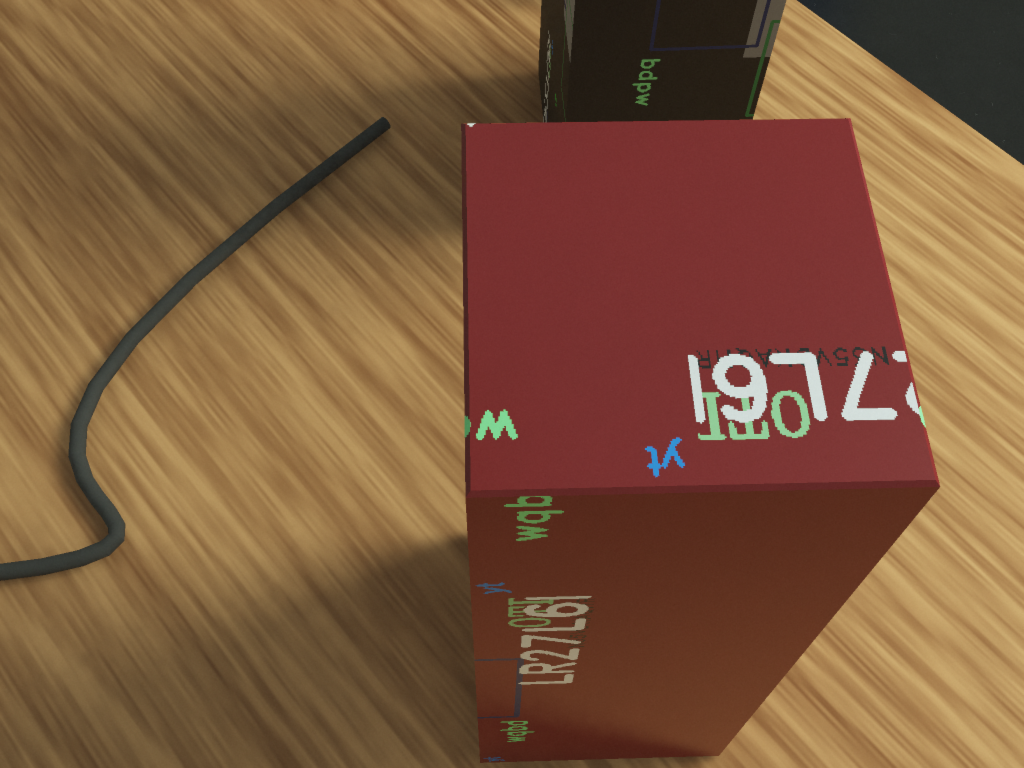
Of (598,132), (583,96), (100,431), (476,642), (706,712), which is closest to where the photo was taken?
(598,132)

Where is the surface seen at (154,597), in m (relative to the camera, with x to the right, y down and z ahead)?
(-0.112, 0.067, 0.351)

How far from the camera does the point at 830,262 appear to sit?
18.4 centimetres

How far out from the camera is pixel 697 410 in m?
0.17

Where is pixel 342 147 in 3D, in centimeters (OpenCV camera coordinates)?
(-6.6, -9.3, 43.8)

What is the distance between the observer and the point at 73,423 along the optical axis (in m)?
0.38

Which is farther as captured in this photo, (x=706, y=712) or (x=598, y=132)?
(x=706, y=712)

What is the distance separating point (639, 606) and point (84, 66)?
0.37m

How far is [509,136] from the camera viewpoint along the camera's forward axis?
0.647ft

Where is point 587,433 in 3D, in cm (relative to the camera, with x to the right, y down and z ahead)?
(1.1, 0.7, 16.8)

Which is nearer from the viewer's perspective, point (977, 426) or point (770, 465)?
point (770, 465)

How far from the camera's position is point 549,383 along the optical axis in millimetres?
172

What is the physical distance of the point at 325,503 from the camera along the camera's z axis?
368 mm

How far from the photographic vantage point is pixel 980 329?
405 millimetres

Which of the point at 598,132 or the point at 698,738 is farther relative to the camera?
the point at 698,738

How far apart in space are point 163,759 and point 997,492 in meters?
0.28

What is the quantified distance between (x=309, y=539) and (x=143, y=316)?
10.5 cm

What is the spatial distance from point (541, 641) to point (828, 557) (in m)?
0.06

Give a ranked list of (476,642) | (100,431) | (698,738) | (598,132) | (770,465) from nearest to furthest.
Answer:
(770,465) → (598,132) → (476,642) → (698,738) → (100,431)

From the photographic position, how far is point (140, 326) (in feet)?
1.29

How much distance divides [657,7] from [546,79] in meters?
0.11

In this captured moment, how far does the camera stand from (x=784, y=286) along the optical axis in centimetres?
18.2

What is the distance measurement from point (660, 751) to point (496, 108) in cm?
26.1
